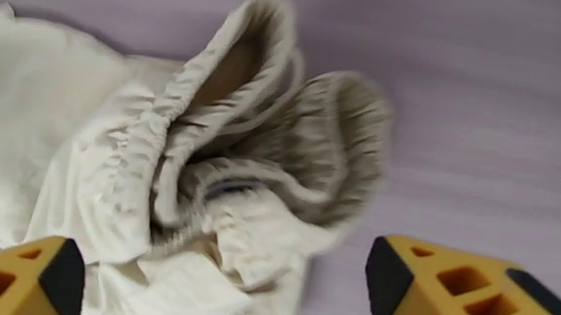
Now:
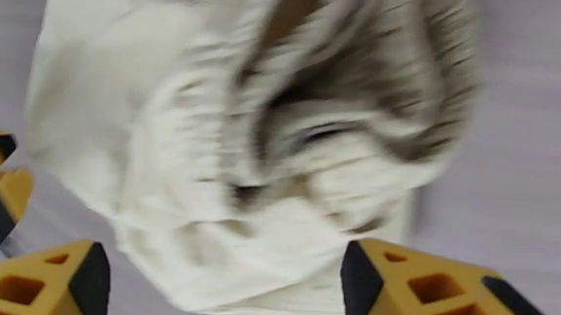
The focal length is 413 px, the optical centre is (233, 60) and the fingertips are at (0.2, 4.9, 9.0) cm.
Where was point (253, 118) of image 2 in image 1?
[179, 163]
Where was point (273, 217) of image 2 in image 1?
[172, 268]
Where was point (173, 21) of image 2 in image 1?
[103, 71]
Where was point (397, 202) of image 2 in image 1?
[290, 271]
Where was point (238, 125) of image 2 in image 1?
[166, 167]
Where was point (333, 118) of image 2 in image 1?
[255, 172]
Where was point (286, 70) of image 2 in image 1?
[214, 128]
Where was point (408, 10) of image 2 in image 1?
[330, 98]
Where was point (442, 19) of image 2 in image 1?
[357, 115]
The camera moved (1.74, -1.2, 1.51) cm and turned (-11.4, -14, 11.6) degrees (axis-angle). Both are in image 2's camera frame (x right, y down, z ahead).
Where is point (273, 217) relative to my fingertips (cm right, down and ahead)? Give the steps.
Same point in image 1: (172, 268)
Lens distortion: too large to triangulate
Depth by eye ≈ 20.6 cm
Right of the camera ≈ 2.1 cm
Down from the camera ≈ 8.3 cm
From the fingertips = (right, down, depth) - fingertips = (2.1, 8.3, 20.6) - (0.2, 4.9, 9.0) = (1.9, 3.4, 11.6) cm
Between the fingers? no
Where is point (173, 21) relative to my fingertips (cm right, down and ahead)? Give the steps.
Same point in image 1: (103, 71)
Lens distortion: too large to triangulate
Depth by eye ≈ 33.7 cm
Right of the camera = (x - centre x) · depth / focal length = (173 - 233) · 33.7 / 413 = -4.9 cm
Down from the camera = (y - centre y) · depth / focal length = (21 - 60) · 33.7 / 413 = -3.2 cm
From the fingertips = (right, down, depth) - fingertips = (-4.9, -3.2, 33.7) - (0.2, 4.9, 9.0) = (-5.1, -8.1, 24.7) cm
Between the fingers? no
